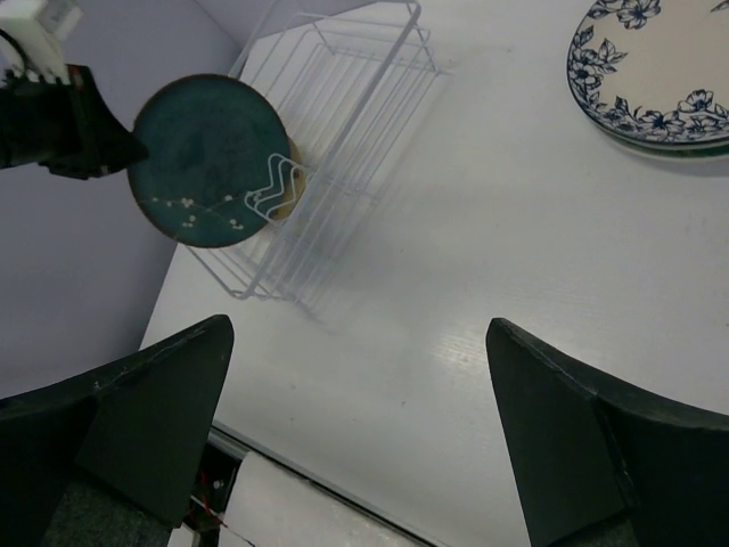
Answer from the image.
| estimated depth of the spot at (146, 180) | 502 mm |
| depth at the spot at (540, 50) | 512 mm |
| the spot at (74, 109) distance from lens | 390 mm |
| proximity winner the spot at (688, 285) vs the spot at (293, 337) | the spot at (688, 285) |
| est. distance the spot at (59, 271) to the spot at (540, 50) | 791 mm |
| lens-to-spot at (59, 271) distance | 735 mm |
